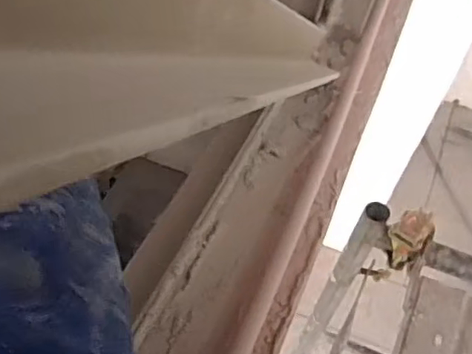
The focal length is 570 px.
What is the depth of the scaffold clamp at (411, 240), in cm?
89.4
